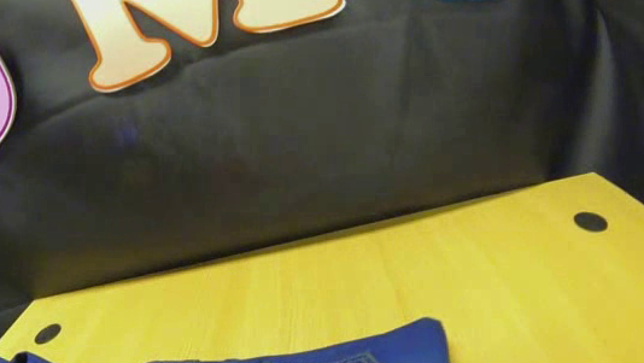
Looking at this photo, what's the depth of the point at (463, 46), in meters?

0.498 m

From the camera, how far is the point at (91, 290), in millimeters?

549 mm

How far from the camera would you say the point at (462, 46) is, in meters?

0.497 m

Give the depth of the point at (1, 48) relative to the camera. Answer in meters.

0.400 m

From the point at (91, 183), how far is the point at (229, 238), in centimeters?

22.1 cm

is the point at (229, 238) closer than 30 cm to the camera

no

